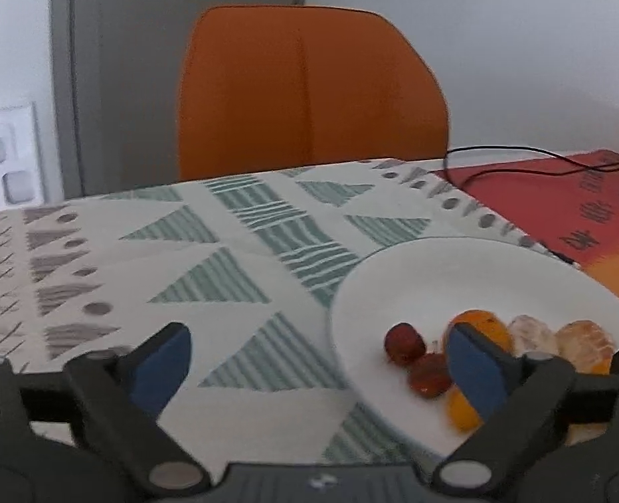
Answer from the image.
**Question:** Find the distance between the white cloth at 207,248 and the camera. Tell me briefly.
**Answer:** Close to 0.381 m.

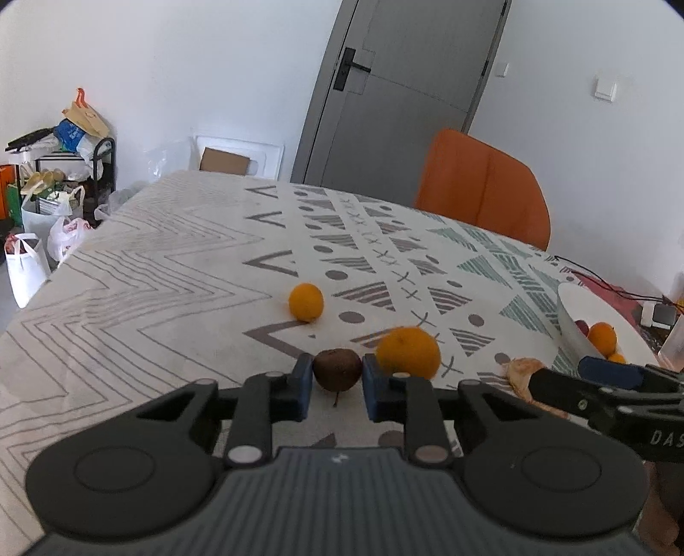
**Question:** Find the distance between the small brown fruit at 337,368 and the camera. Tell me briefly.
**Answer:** Close to 0.135 m.

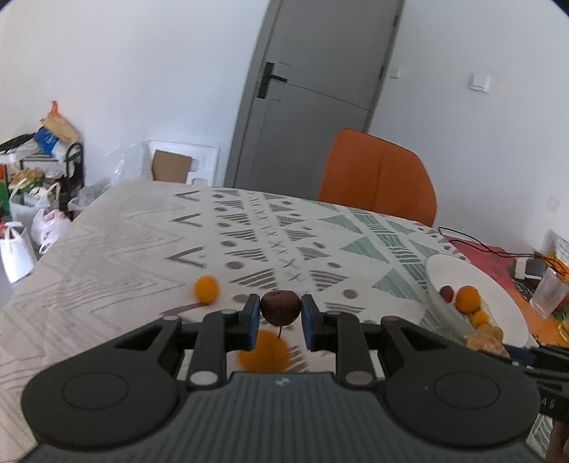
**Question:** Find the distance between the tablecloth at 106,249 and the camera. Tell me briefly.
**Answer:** Close to 0.246 m.

